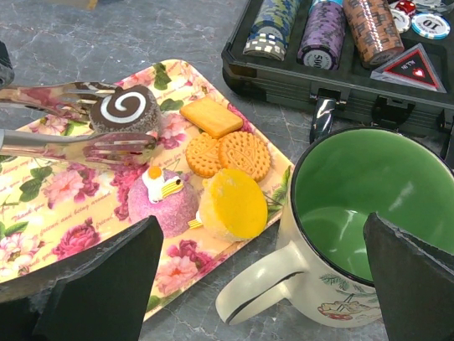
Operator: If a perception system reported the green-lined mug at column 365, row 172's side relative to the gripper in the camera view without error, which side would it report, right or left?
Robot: right
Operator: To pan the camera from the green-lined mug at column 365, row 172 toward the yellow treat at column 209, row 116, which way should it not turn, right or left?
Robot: right
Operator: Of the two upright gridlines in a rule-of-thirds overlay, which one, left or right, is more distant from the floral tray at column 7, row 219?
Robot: right
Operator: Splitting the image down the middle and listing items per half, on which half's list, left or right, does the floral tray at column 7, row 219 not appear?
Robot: right
